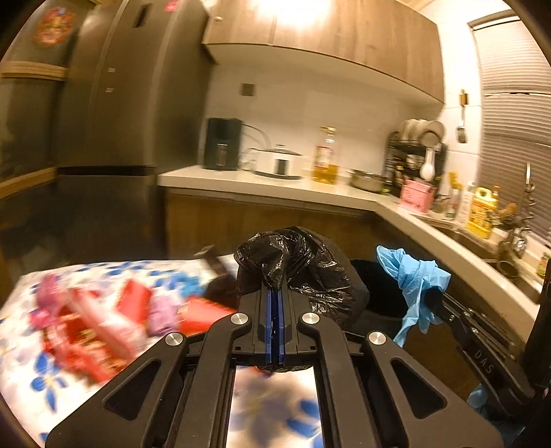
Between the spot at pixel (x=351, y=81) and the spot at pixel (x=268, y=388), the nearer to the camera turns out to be the spot at pixel (x=268, y=388).
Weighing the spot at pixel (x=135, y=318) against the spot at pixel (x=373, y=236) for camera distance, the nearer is the spot at pixel (x=135, y=318).
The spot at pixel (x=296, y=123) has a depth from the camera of 129.0 centimeters.
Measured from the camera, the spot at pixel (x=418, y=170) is 100.3 centimeters away.
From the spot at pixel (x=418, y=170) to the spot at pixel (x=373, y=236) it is 54.0 centimeters.
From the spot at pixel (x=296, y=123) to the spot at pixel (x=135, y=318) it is 137.7 centimeters.
